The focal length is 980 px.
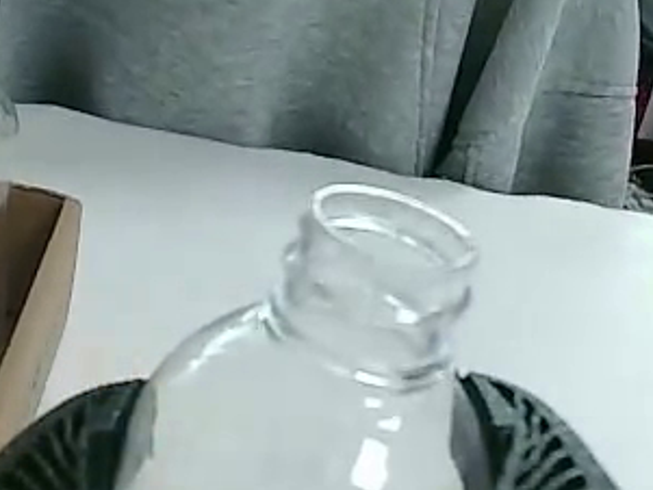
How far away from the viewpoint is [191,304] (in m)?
0.41

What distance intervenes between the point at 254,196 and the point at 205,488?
1.235 feet

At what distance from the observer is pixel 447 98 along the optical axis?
0.55 metres

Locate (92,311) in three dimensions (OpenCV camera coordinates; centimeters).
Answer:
(-9.2, 2.6, 38.4)

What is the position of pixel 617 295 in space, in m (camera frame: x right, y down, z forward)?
(0.141, 0.025, 0.479)

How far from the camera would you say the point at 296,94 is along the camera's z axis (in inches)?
20.90

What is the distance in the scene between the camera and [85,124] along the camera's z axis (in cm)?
51.5

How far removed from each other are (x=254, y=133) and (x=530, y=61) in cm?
15.4

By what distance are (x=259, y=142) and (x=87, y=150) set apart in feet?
0.33

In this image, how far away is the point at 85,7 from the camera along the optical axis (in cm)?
49.2

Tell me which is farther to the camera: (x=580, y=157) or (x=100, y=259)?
(x=580, y=157)

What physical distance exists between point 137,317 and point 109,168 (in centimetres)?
11.9

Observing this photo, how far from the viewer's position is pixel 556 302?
0.46 meters

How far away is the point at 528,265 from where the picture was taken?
1.589 feet

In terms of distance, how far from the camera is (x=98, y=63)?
1.685 feet

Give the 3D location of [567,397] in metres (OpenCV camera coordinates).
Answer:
(0.099, 0.063, 0.403)

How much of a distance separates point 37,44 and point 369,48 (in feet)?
0.57

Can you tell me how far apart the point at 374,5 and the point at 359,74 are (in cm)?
4.1

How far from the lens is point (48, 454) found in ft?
0.35
